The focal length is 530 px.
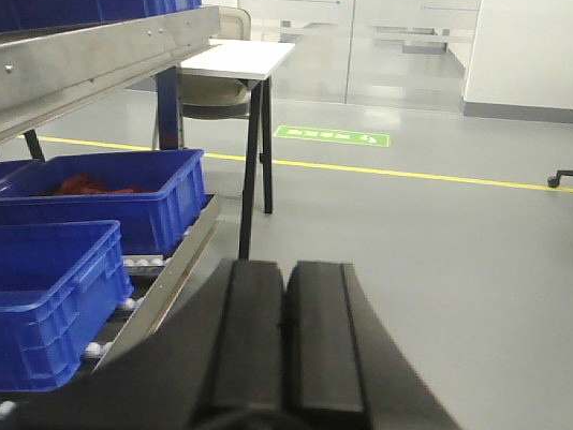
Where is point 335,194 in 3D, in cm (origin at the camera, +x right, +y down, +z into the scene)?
(26.6, -11.1, 290.5)

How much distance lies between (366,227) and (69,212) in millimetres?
1672

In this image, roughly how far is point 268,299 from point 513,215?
2910 millimetres

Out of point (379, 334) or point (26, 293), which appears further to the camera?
point (26, 293)

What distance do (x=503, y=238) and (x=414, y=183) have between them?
0.713 meters

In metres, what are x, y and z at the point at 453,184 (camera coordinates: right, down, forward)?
(0.963, -0.175, 3.107)

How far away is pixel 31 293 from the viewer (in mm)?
1047

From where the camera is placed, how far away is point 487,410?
1.563 m

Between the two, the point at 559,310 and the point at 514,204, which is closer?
the point at 559,310

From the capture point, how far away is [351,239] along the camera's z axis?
2.455 metres

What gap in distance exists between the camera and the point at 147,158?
1.450 metres

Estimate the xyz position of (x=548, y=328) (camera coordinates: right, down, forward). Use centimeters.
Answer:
(87.2, 37.6, 183.7)

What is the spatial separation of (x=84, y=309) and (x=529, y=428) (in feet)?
3.628

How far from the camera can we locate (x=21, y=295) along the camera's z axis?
1044 mm

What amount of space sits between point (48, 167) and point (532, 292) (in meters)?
1.791

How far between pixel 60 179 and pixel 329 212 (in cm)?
156.3

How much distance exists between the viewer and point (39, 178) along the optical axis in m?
1.298

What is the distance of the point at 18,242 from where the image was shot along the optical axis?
1.028 metres

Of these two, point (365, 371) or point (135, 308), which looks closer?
point (365, 371)

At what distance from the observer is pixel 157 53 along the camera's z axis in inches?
37.51

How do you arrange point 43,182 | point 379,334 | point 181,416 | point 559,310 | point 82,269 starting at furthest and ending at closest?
point 559,310
point 43,182
point 82,269
point 379,334
point 181,416

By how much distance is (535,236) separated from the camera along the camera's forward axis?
255.0cm

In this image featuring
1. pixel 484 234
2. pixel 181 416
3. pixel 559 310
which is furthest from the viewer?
pixel 484 234
